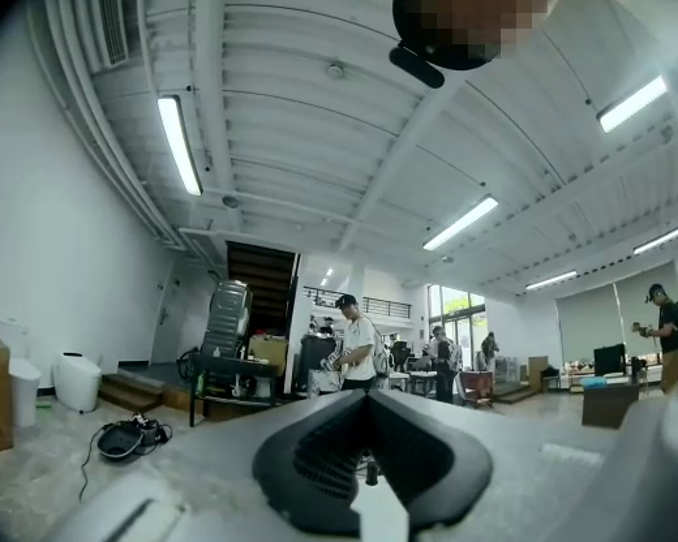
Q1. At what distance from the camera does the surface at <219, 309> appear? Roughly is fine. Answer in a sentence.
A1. From the lens, the surface at <219, 309> is about 2.6 m away.

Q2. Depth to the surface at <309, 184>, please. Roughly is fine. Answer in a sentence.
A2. In camera coordinates, the surface at <309, 184> has a depth of 2.2 m.

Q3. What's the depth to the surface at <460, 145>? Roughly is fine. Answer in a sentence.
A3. The camera is separated from the surface at <460, 145> by 1.4 m.

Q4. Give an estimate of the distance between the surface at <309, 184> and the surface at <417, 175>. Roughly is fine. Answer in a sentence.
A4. Going straight from the surface at <309, 184> to the surface at <417, 175> covers 1.2 m.

